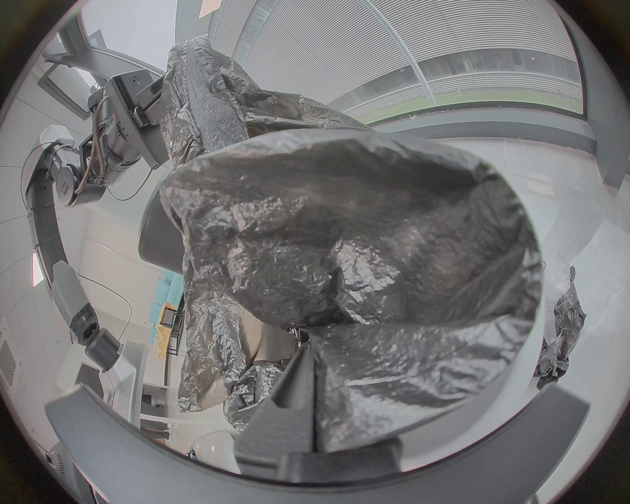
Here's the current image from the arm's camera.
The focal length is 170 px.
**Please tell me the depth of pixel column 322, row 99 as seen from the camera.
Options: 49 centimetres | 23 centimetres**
49 centimetres

